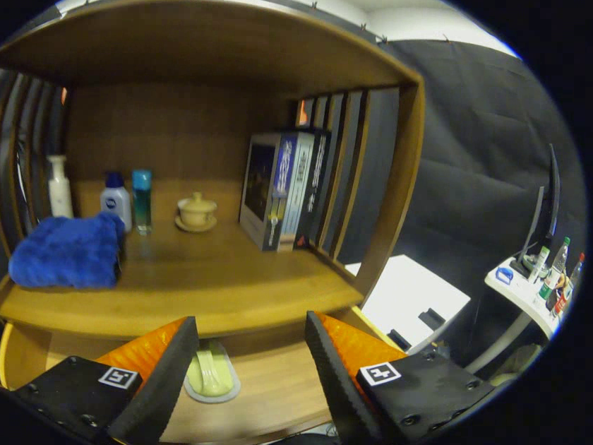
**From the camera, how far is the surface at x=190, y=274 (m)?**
0.313 meters

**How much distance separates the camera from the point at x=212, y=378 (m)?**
0.205 meters

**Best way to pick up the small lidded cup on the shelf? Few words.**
Gently, keeping it upright and level

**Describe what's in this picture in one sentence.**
A two-finger gripper with orange pads faces a wooden shelf holding a blue towel, some bottles, a lidded cup and a row of books or boxes, with dark curtains and a small white table of bottles off to the right.

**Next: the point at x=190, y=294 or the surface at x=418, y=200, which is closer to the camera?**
the point at x=190, y=294

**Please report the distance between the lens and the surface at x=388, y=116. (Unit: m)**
1.034 meters

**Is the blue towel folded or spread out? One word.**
Folded

